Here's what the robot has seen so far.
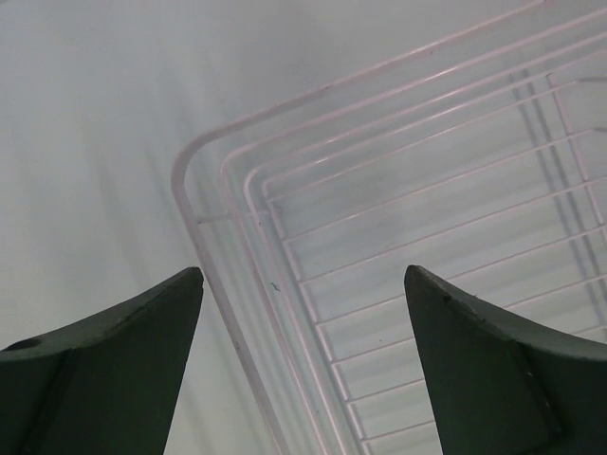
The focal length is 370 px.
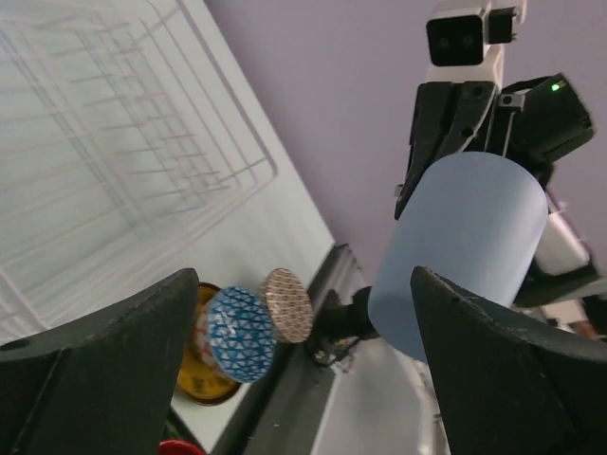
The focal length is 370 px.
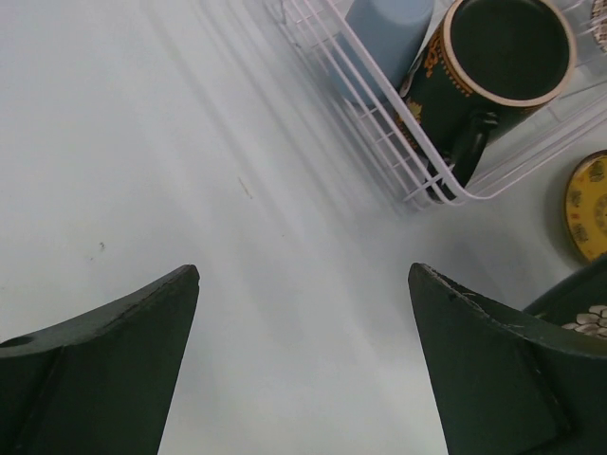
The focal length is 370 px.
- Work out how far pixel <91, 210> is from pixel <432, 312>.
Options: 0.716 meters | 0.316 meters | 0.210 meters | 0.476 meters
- 0.316 meters
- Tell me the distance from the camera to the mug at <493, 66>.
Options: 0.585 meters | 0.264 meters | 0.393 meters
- 0.264 meters
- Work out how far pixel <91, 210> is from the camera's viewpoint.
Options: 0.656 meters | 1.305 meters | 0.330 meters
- 0.330 meters
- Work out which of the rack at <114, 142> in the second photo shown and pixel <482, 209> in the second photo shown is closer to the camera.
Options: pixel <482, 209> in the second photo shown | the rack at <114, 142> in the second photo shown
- pixel <482, 209> in the second photo shown
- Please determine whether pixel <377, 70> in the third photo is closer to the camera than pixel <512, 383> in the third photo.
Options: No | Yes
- No
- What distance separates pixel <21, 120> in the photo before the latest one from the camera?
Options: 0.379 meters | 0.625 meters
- 0.379 meters
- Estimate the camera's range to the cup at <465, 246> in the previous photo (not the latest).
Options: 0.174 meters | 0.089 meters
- 0.174 meters
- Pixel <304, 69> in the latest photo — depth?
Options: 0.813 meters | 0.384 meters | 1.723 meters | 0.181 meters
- 0.384 meters
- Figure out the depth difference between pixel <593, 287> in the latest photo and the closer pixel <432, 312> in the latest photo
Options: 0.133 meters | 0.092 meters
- 0.092 meters
